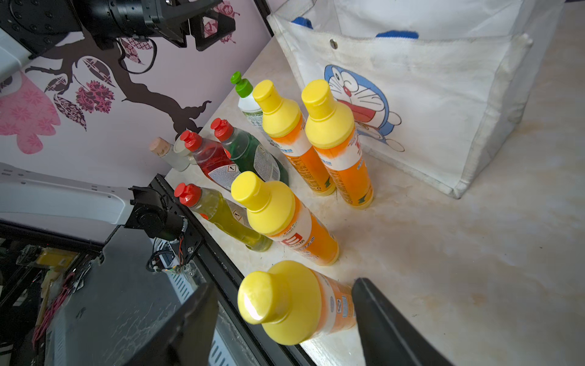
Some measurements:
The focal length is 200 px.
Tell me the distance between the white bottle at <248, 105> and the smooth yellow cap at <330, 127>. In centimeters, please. 24.9 centimeters
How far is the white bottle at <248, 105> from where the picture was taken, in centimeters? 41.0 centimeters
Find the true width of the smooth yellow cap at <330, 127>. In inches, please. 1.8 inches
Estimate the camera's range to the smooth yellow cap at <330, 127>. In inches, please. 8.2 inches
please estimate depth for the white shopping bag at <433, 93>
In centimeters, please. 20.5 centimeters
